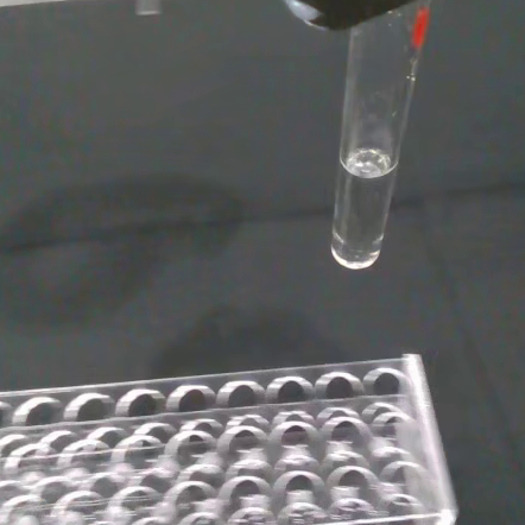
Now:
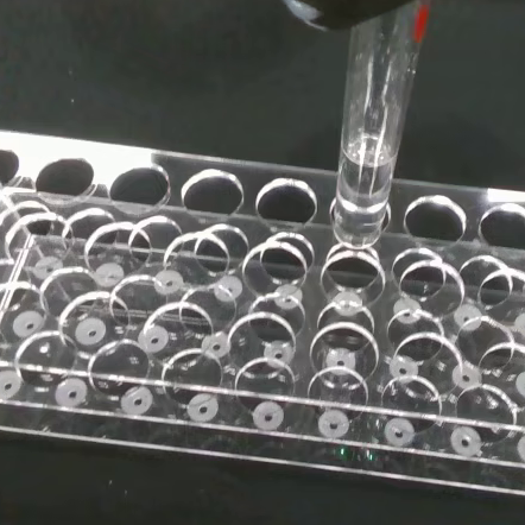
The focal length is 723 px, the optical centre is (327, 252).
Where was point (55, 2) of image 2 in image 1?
out of view
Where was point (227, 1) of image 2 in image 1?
[95, 251]
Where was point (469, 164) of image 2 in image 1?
[286, 337]
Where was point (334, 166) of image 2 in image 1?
[189, 359]
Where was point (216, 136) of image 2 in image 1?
[99, 354]
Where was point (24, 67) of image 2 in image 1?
out of view
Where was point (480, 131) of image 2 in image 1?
[291, 311]
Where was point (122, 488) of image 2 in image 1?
out of view
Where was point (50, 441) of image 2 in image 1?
out of view
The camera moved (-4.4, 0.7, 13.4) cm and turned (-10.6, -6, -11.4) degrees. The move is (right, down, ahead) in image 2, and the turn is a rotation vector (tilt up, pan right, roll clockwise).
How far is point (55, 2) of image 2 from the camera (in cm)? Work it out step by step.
In image 1: out of view, so can't triangulate
Depth ≈ 36.6 cm
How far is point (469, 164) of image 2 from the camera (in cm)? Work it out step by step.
In image 1: (286, 337)
Lens distortion: small
Without the rotation = (286, 337) rotated by (10.6, 6, 11.4) degrees = (359, 201)
Parallax in x = 359 - 469 = -110 px
Pixels from centre = 359 - 327 = 32 px
Depth = (focal length * move right - pixels from centre * move ahead) / parallax = (723 * (-4.4) - 32 * 13.4) / (-110) = (-3181.2 - 428.8) / (-110) = -3610 / (-110) = 32.8 cm
